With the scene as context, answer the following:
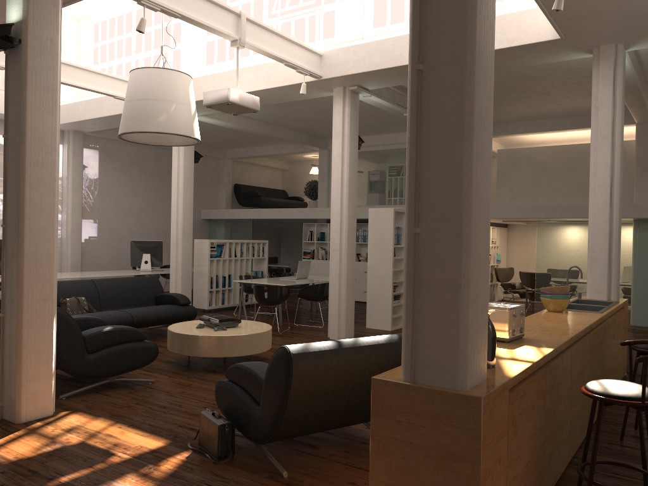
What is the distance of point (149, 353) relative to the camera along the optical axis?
7.41 meters

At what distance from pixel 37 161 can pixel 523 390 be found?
5213 millimetres

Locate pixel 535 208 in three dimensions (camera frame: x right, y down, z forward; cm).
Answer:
(539, -88, 1430)

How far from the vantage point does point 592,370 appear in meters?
6.02

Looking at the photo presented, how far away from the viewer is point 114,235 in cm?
1807

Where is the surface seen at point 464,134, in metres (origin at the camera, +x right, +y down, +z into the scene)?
(0.78, -0.61, 3.13)

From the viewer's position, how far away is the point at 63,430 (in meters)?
5.68

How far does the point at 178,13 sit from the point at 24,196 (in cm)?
339

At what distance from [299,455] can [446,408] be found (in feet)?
8.02

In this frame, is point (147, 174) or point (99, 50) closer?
point (99, 50)

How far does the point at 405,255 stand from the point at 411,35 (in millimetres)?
1309

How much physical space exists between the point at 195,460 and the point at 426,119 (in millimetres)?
3621

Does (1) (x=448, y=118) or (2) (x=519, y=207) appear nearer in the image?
(1) (x=448, y=118)

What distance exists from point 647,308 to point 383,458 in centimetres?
1227

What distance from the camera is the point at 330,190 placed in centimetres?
1906

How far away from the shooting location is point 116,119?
48.2ft

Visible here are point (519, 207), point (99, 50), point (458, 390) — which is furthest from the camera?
point (99, 50)

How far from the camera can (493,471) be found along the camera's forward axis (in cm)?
321

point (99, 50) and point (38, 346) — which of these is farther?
point (99, 50)

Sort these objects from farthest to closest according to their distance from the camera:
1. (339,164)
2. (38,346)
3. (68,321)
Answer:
(339,164)
(68,321)
(38,346)

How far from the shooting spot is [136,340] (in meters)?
7.31

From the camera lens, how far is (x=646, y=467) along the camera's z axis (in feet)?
13.4

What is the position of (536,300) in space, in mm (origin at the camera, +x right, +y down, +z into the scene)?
(5548, 1497, 14664)
